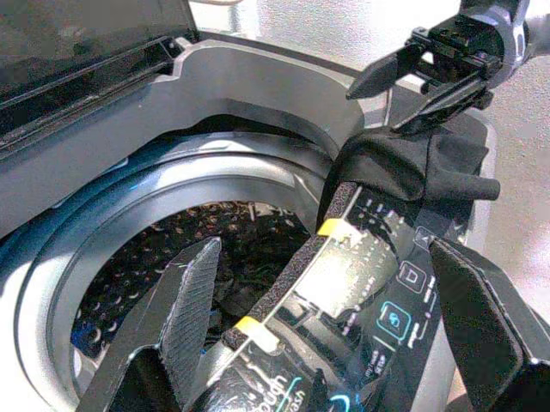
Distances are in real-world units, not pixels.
distance from pixel (459, 282) to pixel (407, 121) ... 7.6 inches
extra depth of pixel (241, 50) over pixel (498, 74) ... 6.5 inches
measured depth of pixel (407, 121) ... 10.1 inches
pixel (24, 344) distance from viewpoint ... 12.1 inches
measured depth of pixel (459, 282) ... 3.6 inches
camera proximity pixel (94, 136) vs pixel (137, 219) ... pixel (94, 136)
